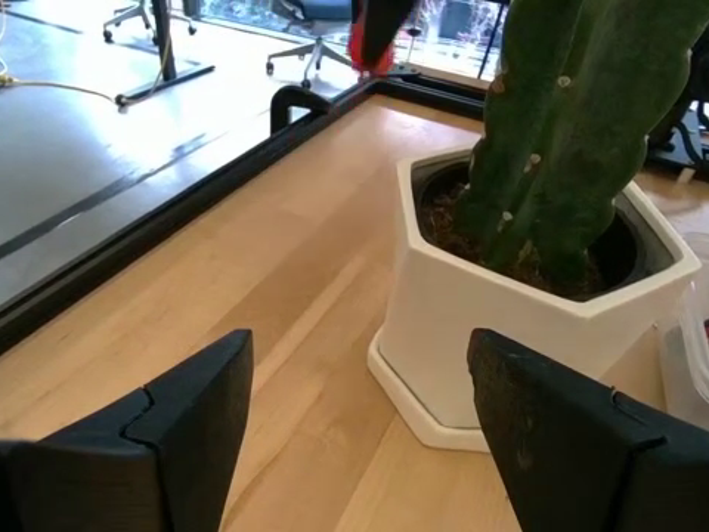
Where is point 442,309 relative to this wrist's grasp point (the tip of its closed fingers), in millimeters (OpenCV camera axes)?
(37, 0, 112)

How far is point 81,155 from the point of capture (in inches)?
72.44

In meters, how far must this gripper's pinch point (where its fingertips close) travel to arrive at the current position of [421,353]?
0.152

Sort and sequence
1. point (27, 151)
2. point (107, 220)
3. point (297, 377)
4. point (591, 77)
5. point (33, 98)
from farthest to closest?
point (33, 98), point (27, 151), point (107, 220), point (297, 377), point (591, 77)

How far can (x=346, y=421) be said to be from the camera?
28.9 centimetres

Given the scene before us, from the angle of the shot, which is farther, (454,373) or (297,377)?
(297,377)

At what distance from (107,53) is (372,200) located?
2.853 meters

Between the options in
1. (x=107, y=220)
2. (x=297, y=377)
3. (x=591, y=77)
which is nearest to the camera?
(x=591, y=77)

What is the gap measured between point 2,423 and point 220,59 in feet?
9.500

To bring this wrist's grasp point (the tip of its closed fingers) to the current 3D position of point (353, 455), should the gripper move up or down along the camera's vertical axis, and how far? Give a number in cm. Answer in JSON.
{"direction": "down", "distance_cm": 8.8}

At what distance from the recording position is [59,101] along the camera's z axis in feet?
7.095

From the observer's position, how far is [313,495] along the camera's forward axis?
251 mm

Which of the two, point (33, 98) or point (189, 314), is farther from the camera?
point (33, 98)

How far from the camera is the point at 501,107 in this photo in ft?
0.705

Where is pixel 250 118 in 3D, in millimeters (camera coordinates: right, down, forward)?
(-495, -695, 2239)

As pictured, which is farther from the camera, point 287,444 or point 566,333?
point 287,444

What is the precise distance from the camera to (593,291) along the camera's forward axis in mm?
233

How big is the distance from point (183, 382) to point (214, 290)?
0.293 m

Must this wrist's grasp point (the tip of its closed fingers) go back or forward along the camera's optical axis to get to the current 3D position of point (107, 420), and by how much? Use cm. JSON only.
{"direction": "back", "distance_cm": 4.7}

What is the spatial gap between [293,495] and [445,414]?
94 mm

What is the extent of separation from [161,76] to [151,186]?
1024 mm

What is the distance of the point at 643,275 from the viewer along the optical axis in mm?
228

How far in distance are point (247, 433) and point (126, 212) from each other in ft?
5.092

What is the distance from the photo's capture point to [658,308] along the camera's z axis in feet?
0.726

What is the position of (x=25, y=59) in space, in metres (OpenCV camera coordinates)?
(-1.788, -1.123, 2.470)

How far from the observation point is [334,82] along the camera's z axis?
2615 mm

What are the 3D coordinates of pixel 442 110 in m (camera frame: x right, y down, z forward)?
(0.120, -0.215, 0.670)
